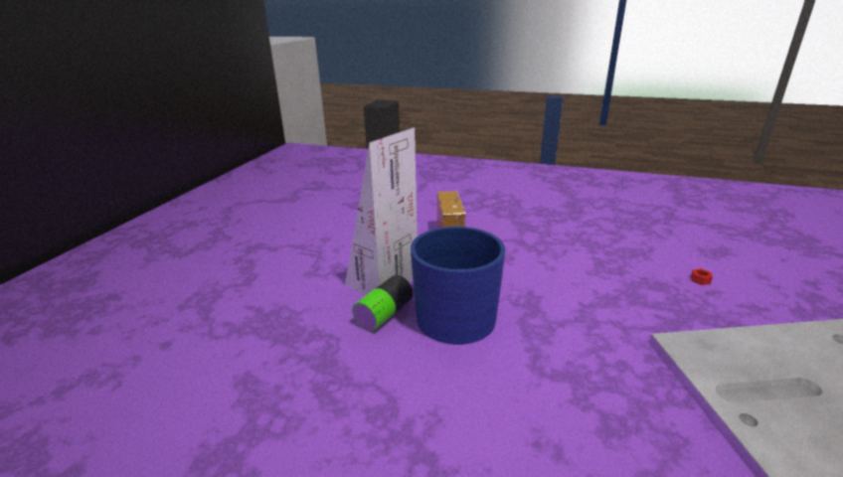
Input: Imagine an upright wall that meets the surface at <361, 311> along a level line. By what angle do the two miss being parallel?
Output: 0 deg
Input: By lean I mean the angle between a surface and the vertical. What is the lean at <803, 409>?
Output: 90 deg
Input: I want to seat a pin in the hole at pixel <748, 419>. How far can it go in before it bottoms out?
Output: 8mm
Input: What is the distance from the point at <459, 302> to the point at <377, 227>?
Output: 117mm
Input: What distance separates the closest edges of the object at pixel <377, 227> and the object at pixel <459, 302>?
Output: 37mm
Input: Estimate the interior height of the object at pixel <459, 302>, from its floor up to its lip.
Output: 77mm
